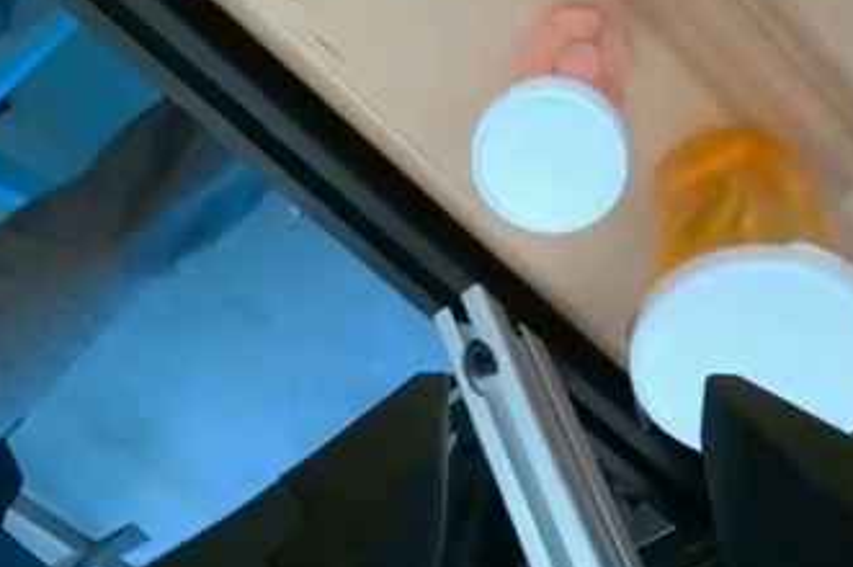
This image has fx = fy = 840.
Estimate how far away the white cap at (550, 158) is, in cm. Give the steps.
Physical size ≈ 2.6 cm
Edges: (550, 78), (550, 233)
Apparent size = 233 - 78 = 155 px
Distance from the camera = focal length × physical size / apparent size = 840 × 2.6 / 155 = 14.1 cm
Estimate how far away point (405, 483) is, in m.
0.074
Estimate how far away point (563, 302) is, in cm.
23.0
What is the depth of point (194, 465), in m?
1.470
